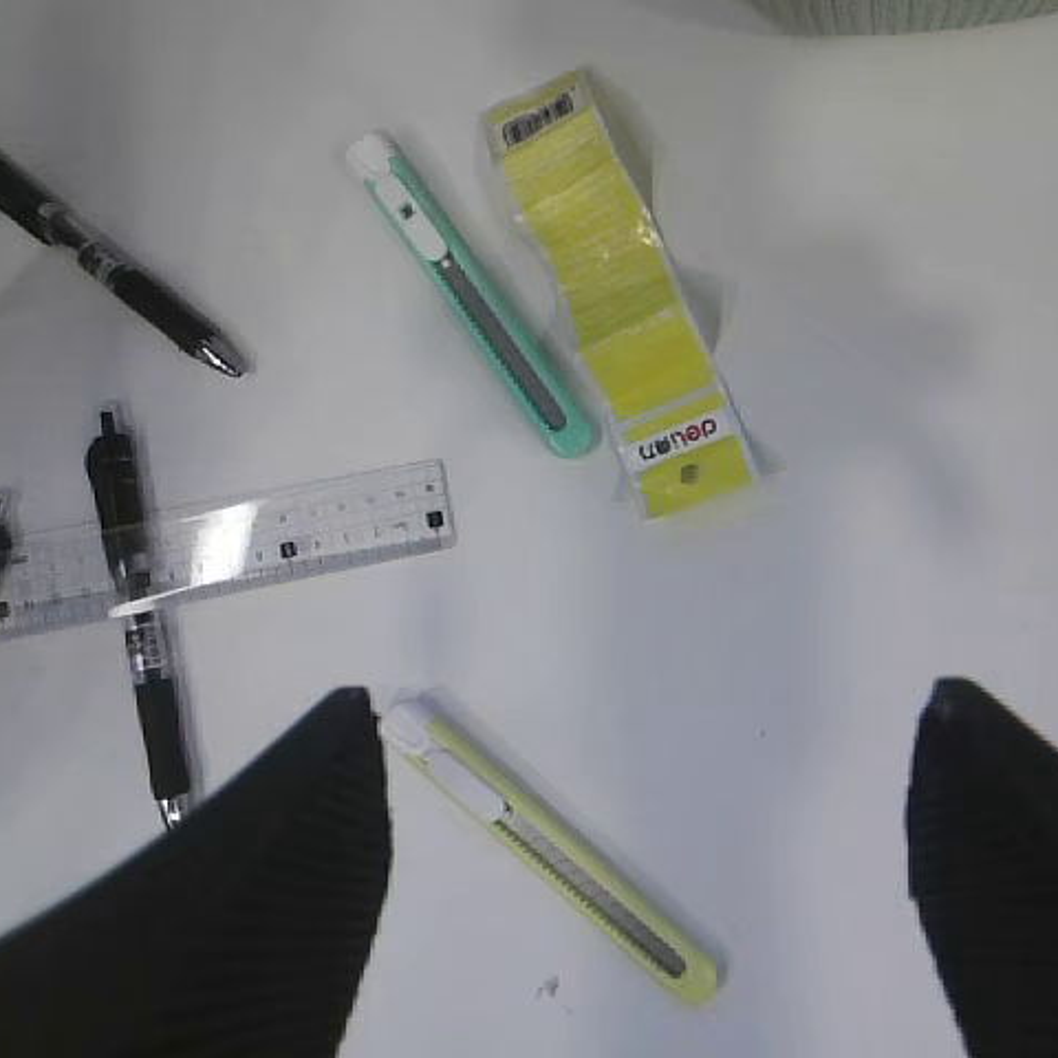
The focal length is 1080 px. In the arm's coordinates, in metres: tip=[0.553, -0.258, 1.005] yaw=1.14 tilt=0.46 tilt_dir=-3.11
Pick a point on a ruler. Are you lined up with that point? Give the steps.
Ruler: pixel (378, 516)
Going straight down, the gripper lands at: (779, 559)
Error right in the image ≈ -0.132 m
Error up in the image ≈ 0.013 m
Image right, in the arm's axes = (cos(yaw), sin(yaw)) = (cos(1.14), sin(1.14)) = (0.418, 0.909)
Image up, in the arm's axes = (-sin(yaw), cos(yaw)) = (-0.909, 0.418)
Move = error right × image right + error up × image up = -0.132 × (0.418, 0.909) + 0.013 × (-0.909, 0.418) = (-0.067, -0.115) m
Goal = tip + move = (0.553, -0.258) + (-0.067, -0.115) = (0.486, -0.373) m
Distance to move = √((-0.067)² + (-0.115)²) = 0.133 m
Lined up (within 0.02 m)? 0.133 ≥ 0.02, so no
